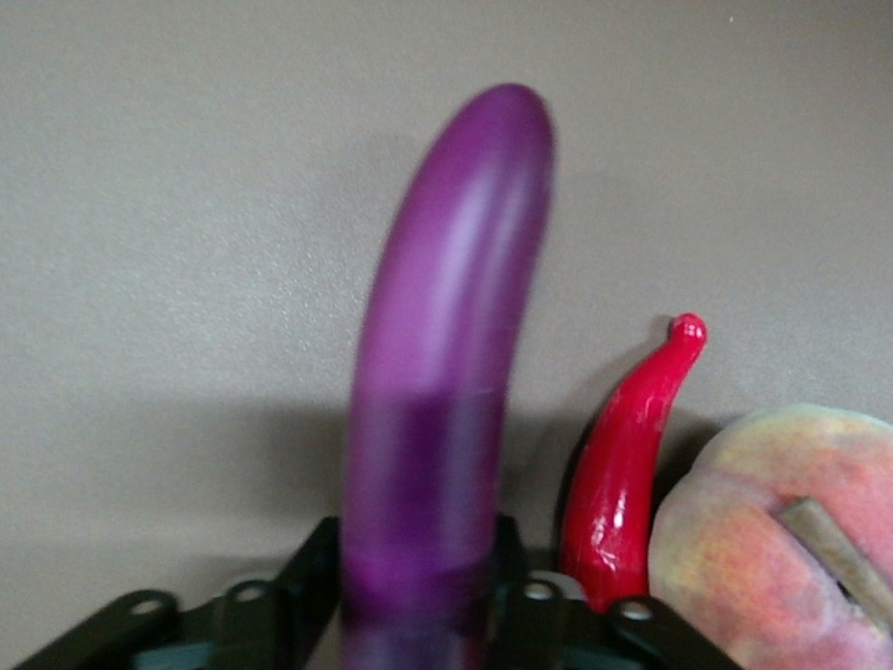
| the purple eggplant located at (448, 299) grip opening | 4 centimeters |
